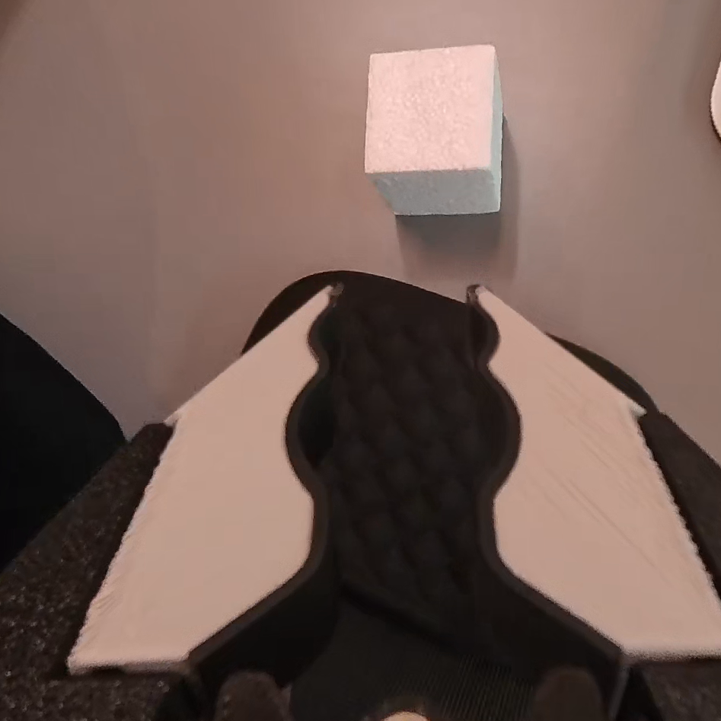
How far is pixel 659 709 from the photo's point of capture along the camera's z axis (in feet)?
0.185

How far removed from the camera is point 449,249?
27.1 centimetres

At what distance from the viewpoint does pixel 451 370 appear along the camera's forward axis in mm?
245

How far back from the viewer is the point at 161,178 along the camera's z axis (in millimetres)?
319

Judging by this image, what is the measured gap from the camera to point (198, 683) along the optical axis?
0.064 metres

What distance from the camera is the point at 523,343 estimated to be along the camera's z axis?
0.365ft

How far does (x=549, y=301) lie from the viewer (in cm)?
25.6

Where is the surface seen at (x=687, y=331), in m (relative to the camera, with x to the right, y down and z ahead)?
(0.136, -0.012, 0.238)

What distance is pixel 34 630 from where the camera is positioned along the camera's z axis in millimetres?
68

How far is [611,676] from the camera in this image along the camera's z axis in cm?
6.1
